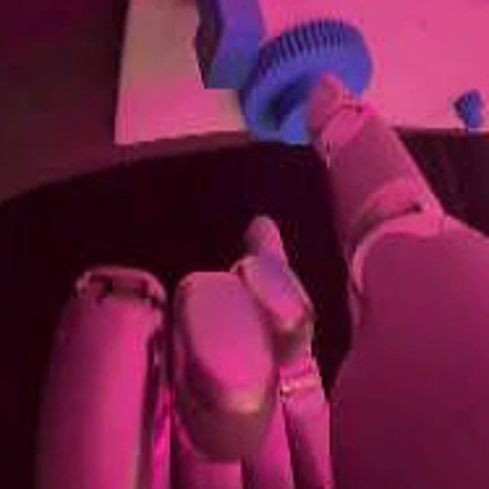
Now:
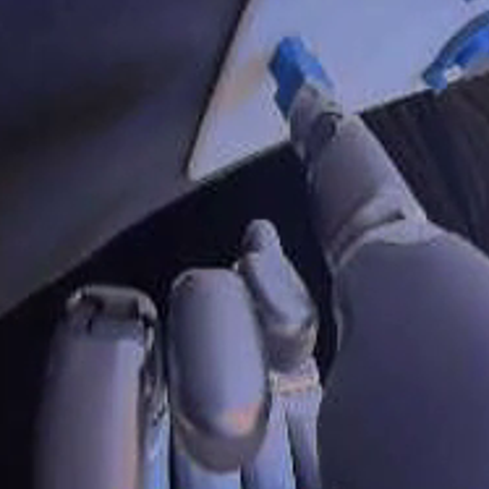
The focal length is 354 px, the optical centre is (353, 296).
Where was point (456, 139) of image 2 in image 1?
out of view
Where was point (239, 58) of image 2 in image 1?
out of view
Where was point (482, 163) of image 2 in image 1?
out of view
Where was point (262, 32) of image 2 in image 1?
out of view
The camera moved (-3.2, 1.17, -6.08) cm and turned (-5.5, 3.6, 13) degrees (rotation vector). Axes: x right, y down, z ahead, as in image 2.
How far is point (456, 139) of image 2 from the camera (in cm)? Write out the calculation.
In image 1: out of view, so can't triangulate
Depth: about 115.7 cm
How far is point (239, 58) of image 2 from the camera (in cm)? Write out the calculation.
In image 1: out of view, so can't triangulate
Depth: about 12.5 cm
